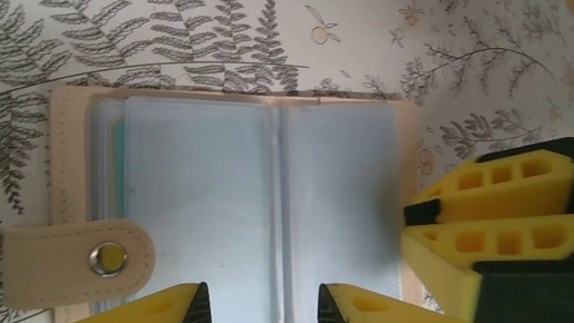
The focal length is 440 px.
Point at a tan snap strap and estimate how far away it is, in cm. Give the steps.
Pixel: (56, 265)
Edge pixels: (3, 269), (153, 258)
Span in the image = sqrt((153 - 3)**2 + (269 - 258)**2) = 150 px
Actual span ~ 4.2 cm
Depth = focal length * actual span / span in the image = 440 * 4.2 / 150 = 12.3 cm
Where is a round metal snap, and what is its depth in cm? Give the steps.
Pixel: (108, 257)
Edge pixels: (88, 259), (127, 259)
Span in the image = 127 - 88 = 39 px
Actual span ~ 1.1 cm
Depth = focal length * actual span / span in the image = 440 * 1.1 / 39 = 12.4 cm
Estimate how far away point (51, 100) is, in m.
0.13
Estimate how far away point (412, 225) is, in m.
0.18
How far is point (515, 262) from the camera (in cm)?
13.7
